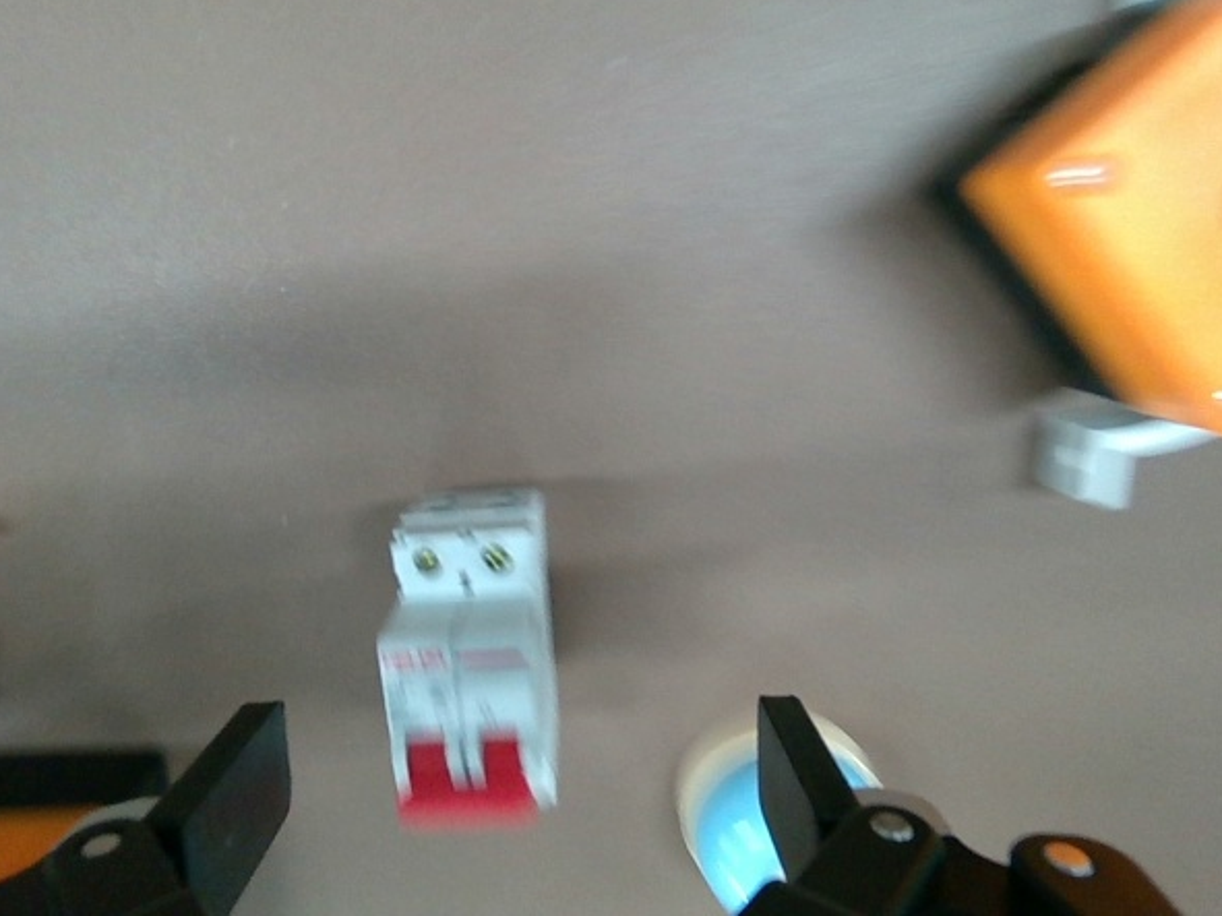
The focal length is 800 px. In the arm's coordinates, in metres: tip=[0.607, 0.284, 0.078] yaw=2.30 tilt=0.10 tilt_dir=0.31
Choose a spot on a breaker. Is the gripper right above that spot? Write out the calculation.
Breaker: at (468, 670)
Spot straight below the gripper: (532, 658)
Gap right in the picture: about -0.015 m
Gap up in the picture: about -0.002 m
Picture right, in the arm's axes = (cos(yaw), sin(yaw)) = (cos(2.30), sin(2.30)) = (-0.666, 0.746)
Picture up, in the arm's axes = (-sin(yaw), cos(yaw)) = (-0.746, -0.666)
Move = gap right * picture right + gap up * picture up = -0.015 * (-0.666, 0.746) + (-0.002) * (-0.746, -0.666) = (0.011, -0.010) m
New position = tip + move = (0.607, 0.284) + (0.011, -0.010) = (0.618, 0.274) m
Length of the move = sqrt(0.011^2 + (-0.010)^2) = 0.015 m
Lined up (within 0.02 m)? 0.015 < 0.02, so yes
